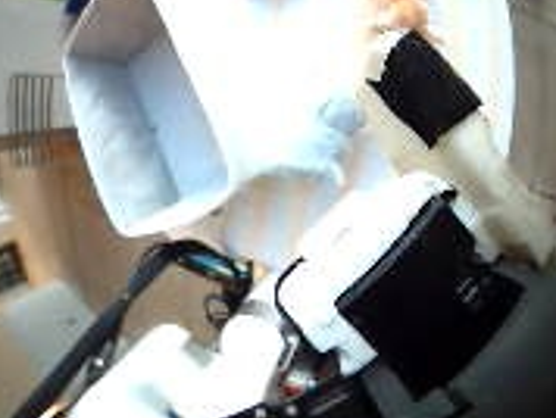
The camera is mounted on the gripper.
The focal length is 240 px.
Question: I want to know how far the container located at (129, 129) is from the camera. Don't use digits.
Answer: thirty-five centimetres

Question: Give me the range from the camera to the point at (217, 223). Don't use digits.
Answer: forty-five centimetres

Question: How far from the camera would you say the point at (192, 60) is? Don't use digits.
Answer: nineteen centimetres

